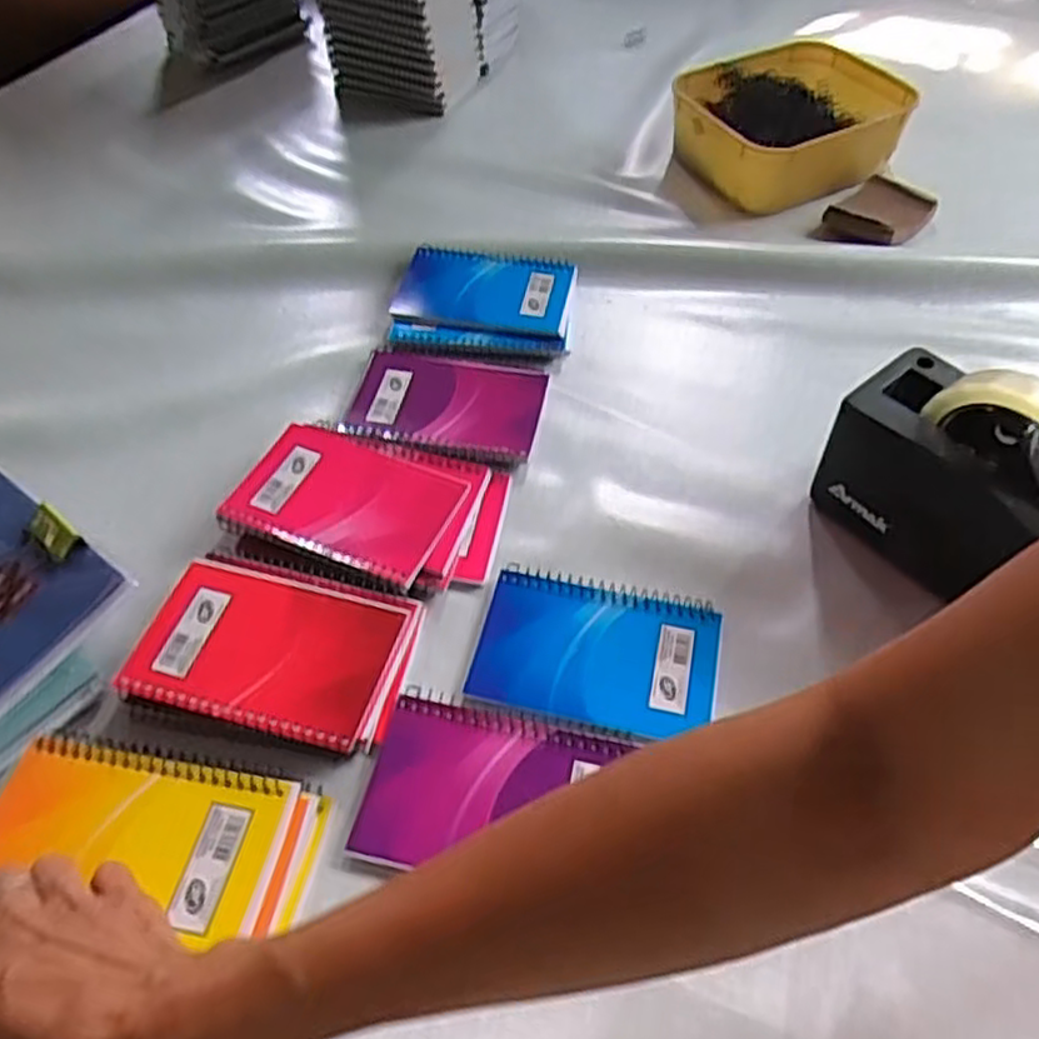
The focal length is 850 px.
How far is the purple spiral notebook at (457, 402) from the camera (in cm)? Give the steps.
Edge pixels: (360, 382), (540, 421)
Actual size ≈ 12.7 cm
Size in the image = √((540 − 360)² + (421 − 382)²) = 184 px
Distance from the camera = focal length × actual size / size in the image = 850 × 12.7 / 184 = 58.7 cm
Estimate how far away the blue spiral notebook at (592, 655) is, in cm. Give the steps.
Edge pixels: (478, 636), (716, 682)
Actual size ≈ 13.3 cm
Size in the image = √((716 − 478)² + (682 − 636)²) = 242 px
Distance from the camera = focal length × actual size / size in the image = 850 × 13.3 / 242 = 46.7 cm
